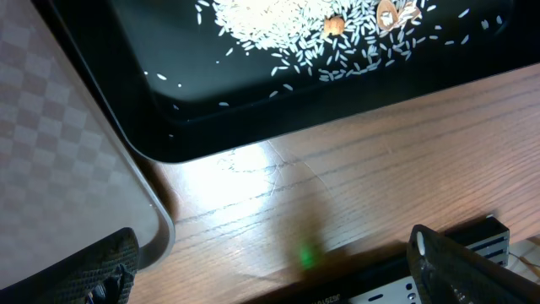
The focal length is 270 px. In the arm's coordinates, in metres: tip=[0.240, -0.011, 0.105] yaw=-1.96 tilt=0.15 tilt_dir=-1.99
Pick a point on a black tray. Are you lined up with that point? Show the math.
Black tray: at (126, 38)
Where the gripper would land: (244, 130)
Offset right in the picture ≈ -0.069 m
Offset up in the picture ≈ 0.065 m
Picture right, in the arm's axes = (cos(yaw), sin(yaw)) = (cos(-1.96), sin(-1.96)) = (-0.379, -0.925)
Picture up, in the arm's axes = (-sin(yaw), cos(yaw)) = (0.925, -0.379)
Move = offset right × picture right + offset up × picture up = -0.069 × (-0.379, -0.925) + 0.065 × (0.925, -0.379) = (0.086, 0.039) m
Goal = tip + move = (0.240, -0.011) + (0.086, 0.039) = (0.326, 0.028) m
Length of the move = √(0.086² + 0.039²) = 0.094 m
Lined up (within 0.02 m)? 0.094 ≥ 0.02, so no
